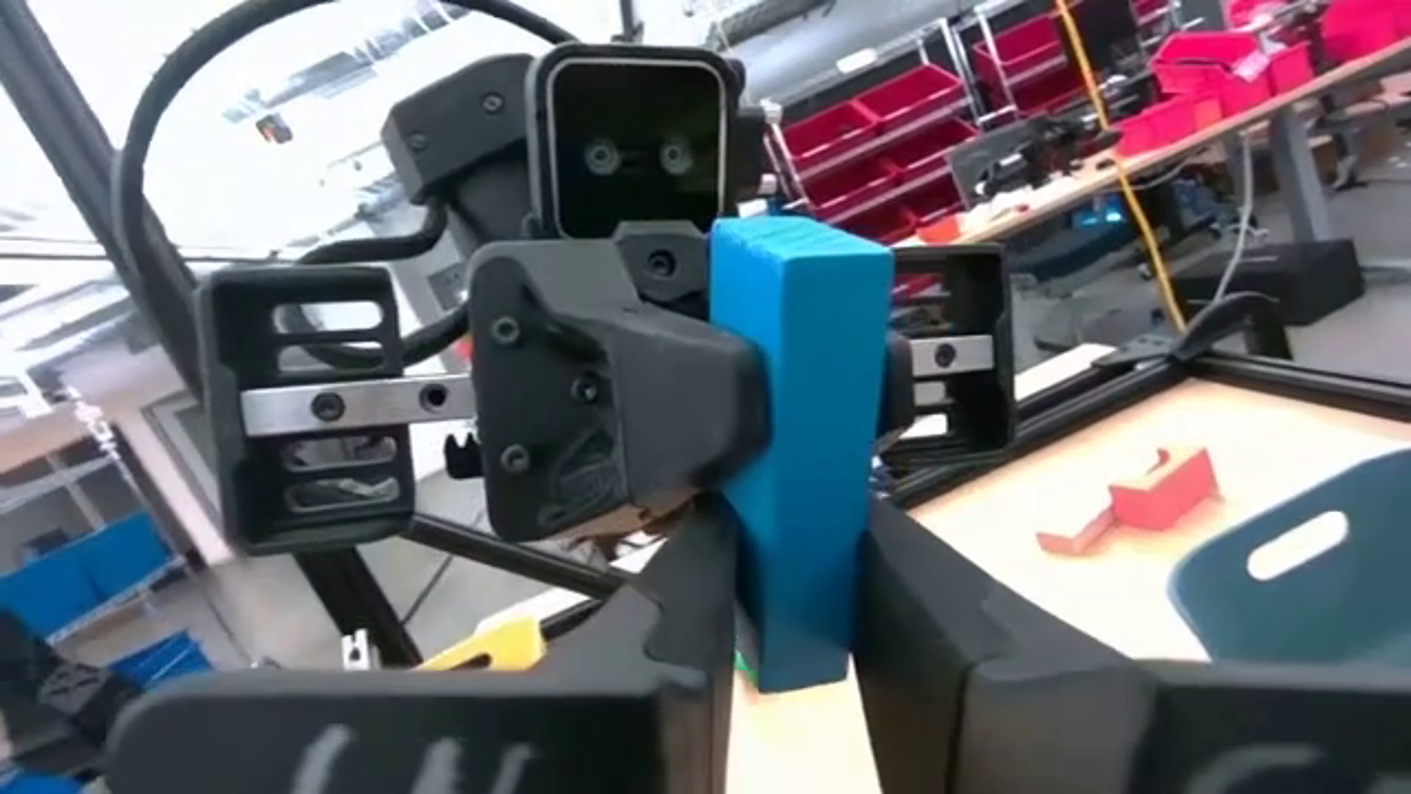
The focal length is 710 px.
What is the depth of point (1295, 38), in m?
2.28
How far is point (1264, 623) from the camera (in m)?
0.29
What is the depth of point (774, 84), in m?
4.11
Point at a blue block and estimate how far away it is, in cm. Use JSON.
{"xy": [801, 276], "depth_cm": 7.8}
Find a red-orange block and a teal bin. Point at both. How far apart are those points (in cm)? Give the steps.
Red-orange block: pixel (1154, 497), depth ≈ 42.8 cm
Teal bin: pixel (1315, 614), depth ≈ 29.3 cm
Difference across the image ≈ 3.5 cm
Depth difference = 42.8 - 29.3 = 13.5 cm
Distance = √(difference across the image² + depth difference²) = √(3.5² + 13.5²) = 13.9 cm
